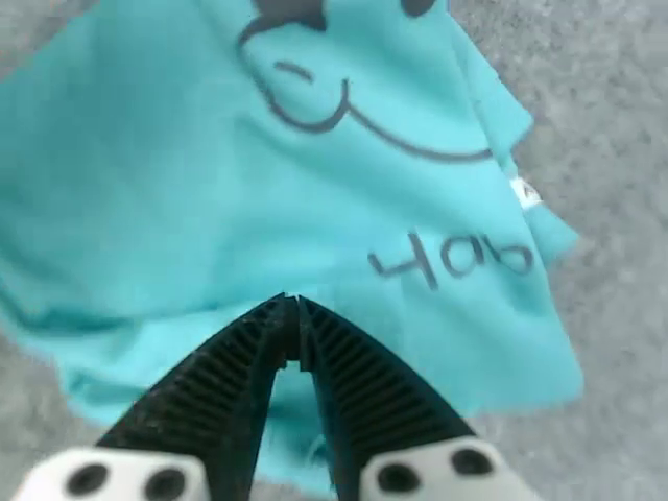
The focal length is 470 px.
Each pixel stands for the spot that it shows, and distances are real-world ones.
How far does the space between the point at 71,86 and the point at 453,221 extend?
0.119 meters

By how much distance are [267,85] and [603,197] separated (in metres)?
0.129

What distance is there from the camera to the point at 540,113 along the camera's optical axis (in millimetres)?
164

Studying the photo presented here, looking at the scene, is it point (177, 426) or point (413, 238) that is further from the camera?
point (413, 238)

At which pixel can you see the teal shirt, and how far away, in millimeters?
(157, 176), 140 millimeters

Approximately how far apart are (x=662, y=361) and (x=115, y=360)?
21.5 centimetres

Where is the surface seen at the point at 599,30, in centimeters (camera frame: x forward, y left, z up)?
(15.7, -9.0, 7.0)

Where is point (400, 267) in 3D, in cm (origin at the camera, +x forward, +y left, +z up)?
(14.8, -2.3, -0.8)

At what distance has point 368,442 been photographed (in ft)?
0.276

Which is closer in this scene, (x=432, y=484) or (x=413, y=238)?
(x=432, y=484)

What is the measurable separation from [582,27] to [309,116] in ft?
0.321

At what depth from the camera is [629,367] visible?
201 millimetres

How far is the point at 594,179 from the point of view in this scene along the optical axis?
173 mm

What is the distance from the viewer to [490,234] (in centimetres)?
14.8

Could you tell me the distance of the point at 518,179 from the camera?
0.168 m

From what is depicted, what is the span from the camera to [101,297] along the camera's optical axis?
14.6 cm

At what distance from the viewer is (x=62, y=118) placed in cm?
13.7
